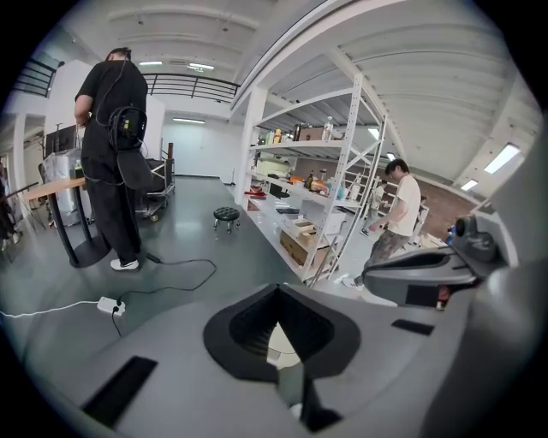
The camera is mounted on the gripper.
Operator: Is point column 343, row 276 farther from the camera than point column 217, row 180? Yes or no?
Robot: no
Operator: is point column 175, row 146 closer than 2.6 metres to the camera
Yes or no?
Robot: no
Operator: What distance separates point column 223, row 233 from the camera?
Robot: The depth is 1.52 metres.
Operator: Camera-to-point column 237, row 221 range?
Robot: Around 1.70 metres.
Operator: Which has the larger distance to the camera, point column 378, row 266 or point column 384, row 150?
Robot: It would be point column 384, row 150.
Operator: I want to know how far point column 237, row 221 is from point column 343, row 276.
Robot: roughly 1.68 metres
